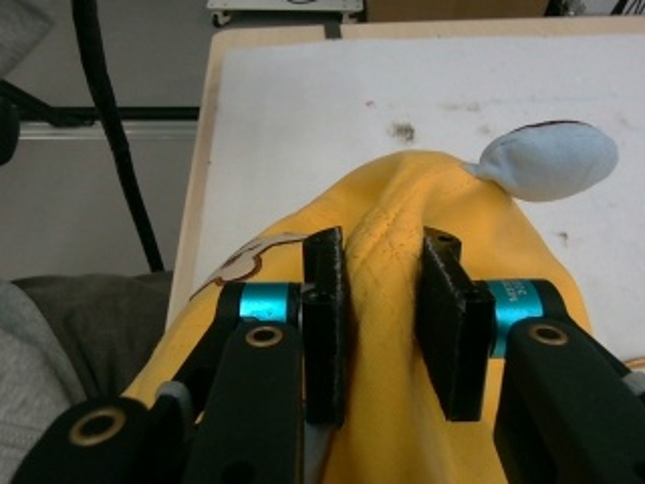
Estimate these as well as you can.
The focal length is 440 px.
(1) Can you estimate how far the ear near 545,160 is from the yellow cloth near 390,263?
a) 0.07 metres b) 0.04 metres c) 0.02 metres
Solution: b
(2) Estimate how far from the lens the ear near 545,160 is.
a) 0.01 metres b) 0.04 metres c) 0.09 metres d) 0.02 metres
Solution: c
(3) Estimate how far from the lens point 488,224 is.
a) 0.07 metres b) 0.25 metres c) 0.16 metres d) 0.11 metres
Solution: d
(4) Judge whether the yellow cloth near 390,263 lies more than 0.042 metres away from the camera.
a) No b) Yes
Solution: b
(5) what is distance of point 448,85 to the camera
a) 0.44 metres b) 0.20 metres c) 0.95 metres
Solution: a
